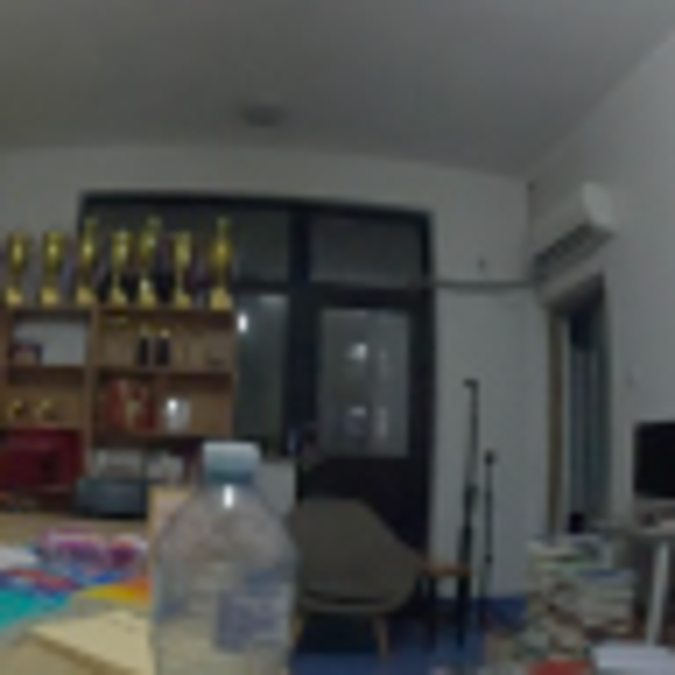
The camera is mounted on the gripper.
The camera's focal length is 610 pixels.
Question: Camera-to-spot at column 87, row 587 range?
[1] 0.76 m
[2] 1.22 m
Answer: [1]

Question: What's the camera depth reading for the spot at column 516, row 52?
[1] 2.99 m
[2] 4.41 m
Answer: [1]

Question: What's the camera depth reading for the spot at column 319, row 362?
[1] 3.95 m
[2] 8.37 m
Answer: [1]

